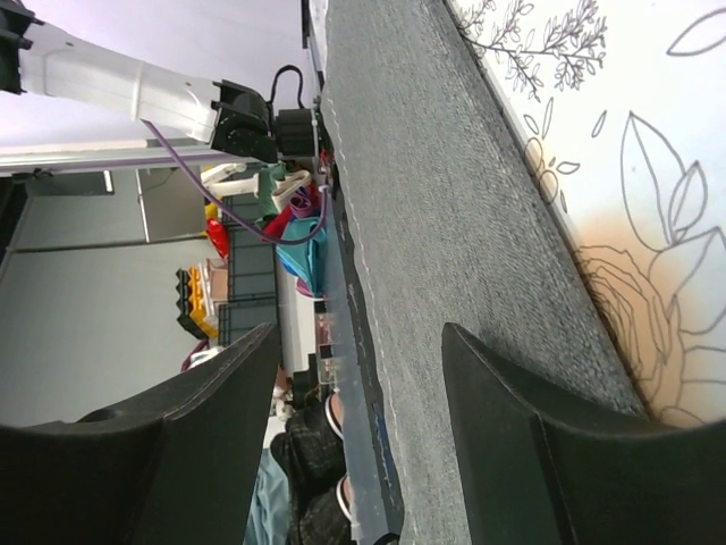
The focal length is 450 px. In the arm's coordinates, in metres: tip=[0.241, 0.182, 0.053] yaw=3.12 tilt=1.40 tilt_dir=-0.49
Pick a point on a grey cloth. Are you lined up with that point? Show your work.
Grey cloth: pixel (459, 243)
Where the gripper would land if it went straight down: (477, 323)
Gap right in the picture ≈ -0.019 m
Gap up in the picture ≈ 0.023 m
Picture right, in the arm's axes = (cos(yaw), sin(yaw)) = (cos(3.12), sin(3.12)) = (-1.000, 0.022)
Picture up, in the arm's axes = (-sin(yaw), cos(yaw)) = (-0.022, -1.000)
Move = gap right × picture right + gap up × picture up = -0.019 × (-1.000, 0.022) + 0.023 × (-0.022, -1.000) = (0.018, -0.023) m
Target = tip + move = (0.241, 0.182) + (0.018, -0.023) = (0.259, 0.159) m
Length of the move = √(0.018² + (-0.023)²) = 0.029 m
Lined up (within 0.02 m)? 0.029 ≥ 0.02, so no
